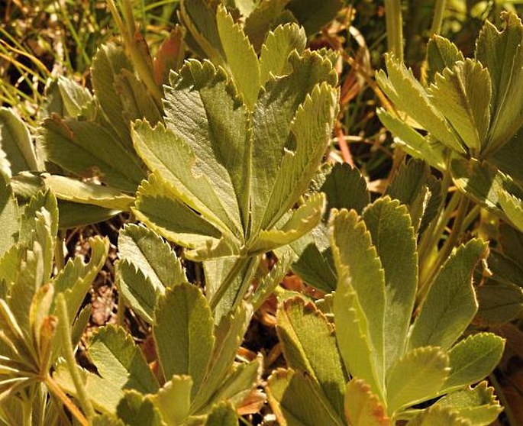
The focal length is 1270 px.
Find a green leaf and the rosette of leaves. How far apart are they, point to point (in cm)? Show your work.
Green leaf: pixel (358, 298), depth ≈ 34.5 cm
Rosette of leaves: pixel (238, 147), depth ≈ 37.9 cm
Difference in the image plane ≈ 5.4 cm
Depth difference = 37.9 − 34.5 = 3.4 cm
Distance = √(difference in the image plane² + depth difference²) = √(5.4² + 3.4²) = 6.4 cm
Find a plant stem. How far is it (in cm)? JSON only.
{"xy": [72, 356], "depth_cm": 31.4}
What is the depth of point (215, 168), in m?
0.379
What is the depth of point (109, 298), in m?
0.497
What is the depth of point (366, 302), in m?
0.348
